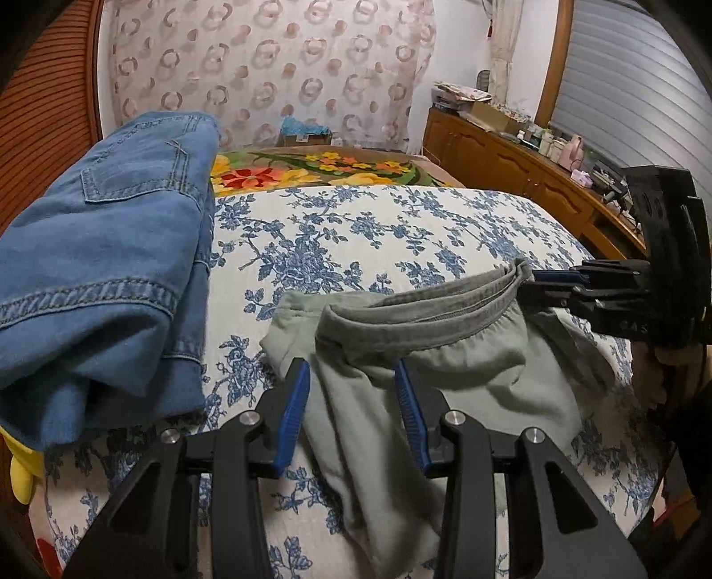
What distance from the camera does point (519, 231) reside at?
30.8 centimetres

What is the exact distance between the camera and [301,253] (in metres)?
0.216

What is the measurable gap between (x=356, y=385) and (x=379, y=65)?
206.0 centimetres

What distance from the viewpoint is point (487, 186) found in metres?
1.465

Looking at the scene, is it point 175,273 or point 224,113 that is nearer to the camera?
point 175,273

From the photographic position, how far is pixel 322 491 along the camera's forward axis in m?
0.104

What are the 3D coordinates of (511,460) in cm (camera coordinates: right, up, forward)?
(4.7, -4.9, 6.0)

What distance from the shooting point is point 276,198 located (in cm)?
27.0

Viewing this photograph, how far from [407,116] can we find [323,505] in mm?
2211

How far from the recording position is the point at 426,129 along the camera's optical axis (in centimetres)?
186.8

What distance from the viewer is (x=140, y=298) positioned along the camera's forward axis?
0.081 meters

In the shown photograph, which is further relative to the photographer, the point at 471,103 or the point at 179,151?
the point at 471,103

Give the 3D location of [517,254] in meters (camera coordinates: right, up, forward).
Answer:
(0.185, 0.046, 0.268)

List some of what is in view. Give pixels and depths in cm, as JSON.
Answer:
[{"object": "bright floral blanket", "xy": [312, 172], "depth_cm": 97.7}, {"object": "darker elastic waistband", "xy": [423, 307], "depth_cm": 13.7}, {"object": "pants", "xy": [445, 379], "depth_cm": 13.2}, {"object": "bed", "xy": [401, 232], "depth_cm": 25.6}]

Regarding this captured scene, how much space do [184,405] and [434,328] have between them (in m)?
0.129

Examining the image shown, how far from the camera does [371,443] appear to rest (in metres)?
0.106

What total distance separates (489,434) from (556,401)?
0.381 ft

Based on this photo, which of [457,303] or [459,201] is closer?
[457,303]
